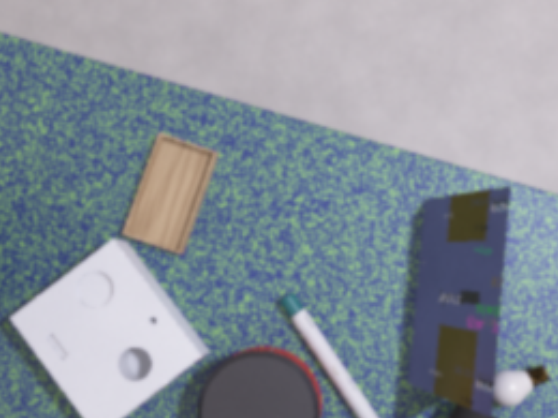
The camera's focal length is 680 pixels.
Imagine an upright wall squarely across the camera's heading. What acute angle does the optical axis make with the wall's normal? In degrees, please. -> 81 deg.
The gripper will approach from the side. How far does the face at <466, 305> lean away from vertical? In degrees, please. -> 22 deg.
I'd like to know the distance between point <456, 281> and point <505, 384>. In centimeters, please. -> 8.6 centimeters.
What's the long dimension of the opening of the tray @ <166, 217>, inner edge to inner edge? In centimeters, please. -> 7.6 centimeters.
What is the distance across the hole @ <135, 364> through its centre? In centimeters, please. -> 2.4 centimeters.
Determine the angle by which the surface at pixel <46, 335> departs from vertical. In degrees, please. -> 83 deg.
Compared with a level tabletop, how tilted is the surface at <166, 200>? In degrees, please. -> 0 deg.
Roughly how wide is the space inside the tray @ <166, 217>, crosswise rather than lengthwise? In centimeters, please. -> 4.2 centimeters.
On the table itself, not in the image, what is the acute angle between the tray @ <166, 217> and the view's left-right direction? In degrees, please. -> 71 deg.
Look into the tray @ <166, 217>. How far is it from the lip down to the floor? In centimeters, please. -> 0.8 centimeters.
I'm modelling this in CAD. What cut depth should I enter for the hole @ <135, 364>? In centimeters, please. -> 2.1 centimeters.
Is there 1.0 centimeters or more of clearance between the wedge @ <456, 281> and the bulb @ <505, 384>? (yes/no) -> Yes.
